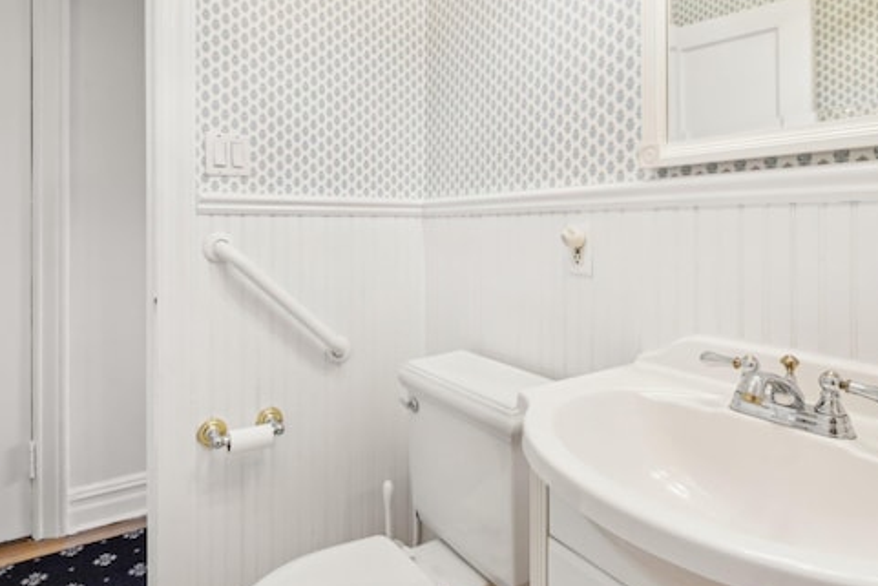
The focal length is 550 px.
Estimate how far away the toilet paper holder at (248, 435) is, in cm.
130.2
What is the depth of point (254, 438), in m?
1.301
